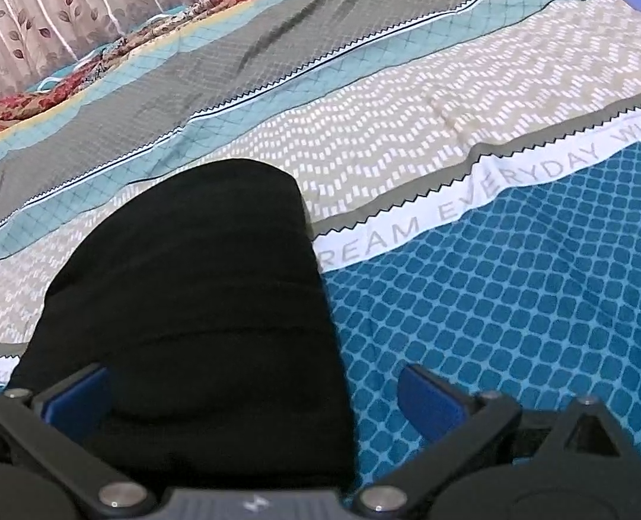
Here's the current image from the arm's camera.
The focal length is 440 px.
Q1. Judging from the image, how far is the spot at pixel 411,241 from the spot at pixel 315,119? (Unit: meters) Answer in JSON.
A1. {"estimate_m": 0.253}

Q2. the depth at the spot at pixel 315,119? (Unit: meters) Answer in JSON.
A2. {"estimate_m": 0.464}

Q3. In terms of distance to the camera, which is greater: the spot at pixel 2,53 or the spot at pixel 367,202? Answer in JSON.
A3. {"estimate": "spot at pixel 2,53"}

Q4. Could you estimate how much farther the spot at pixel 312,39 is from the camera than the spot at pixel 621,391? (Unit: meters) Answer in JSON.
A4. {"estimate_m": 0.429}

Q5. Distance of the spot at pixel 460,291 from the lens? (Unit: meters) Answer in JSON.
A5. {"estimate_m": 0.219}

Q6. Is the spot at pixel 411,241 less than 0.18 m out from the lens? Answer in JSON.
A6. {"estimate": false}

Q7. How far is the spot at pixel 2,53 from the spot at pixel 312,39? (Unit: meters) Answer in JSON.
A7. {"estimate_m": 1.189}

